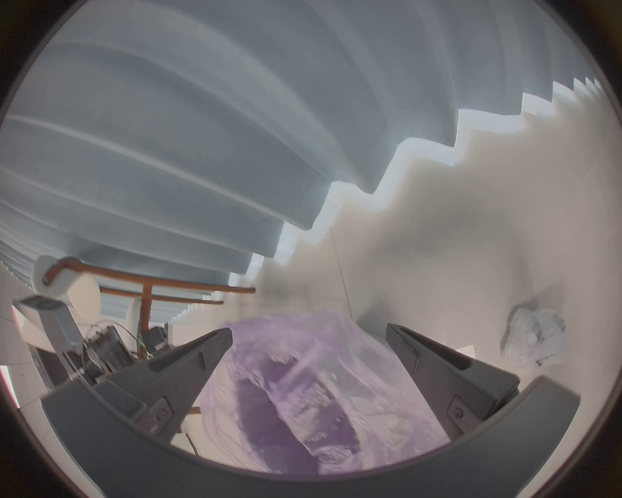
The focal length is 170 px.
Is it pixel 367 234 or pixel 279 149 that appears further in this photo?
pixel 367 234

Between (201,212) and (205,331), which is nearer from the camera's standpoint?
(201,212)

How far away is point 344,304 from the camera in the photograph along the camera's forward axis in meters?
0.38

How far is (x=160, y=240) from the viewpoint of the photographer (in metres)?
0.42

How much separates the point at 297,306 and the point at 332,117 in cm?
45.7

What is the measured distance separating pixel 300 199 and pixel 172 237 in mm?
432

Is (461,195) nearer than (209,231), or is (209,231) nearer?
(461,195)

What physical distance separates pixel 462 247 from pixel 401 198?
0.17 meters

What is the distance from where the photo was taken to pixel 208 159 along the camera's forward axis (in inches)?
9.50

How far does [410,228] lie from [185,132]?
45.8 cm

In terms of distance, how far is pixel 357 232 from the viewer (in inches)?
15.99

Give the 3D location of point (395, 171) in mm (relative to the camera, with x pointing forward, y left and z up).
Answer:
(370, -212, 195)

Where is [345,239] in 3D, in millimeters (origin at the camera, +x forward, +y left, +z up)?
(425, -90, 28)

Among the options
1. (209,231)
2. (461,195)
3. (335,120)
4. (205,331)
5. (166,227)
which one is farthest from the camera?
(205,331)

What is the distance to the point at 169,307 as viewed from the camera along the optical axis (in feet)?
4.21

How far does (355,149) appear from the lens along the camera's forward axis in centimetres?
26.5

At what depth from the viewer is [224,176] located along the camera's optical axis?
270 millimetres

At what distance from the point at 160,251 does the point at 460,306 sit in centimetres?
77.9

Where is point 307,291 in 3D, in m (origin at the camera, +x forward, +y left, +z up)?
(0.467, 0.009, -0.116)

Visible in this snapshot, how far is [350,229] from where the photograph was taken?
42.1 centimetres

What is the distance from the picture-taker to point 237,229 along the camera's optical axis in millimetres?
450

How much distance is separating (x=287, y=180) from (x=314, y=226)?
7.19 inches

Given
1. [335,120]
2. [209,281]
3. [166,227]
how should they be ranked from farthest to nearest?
1. [209,281]
2. [166,227]
3. [335,120]
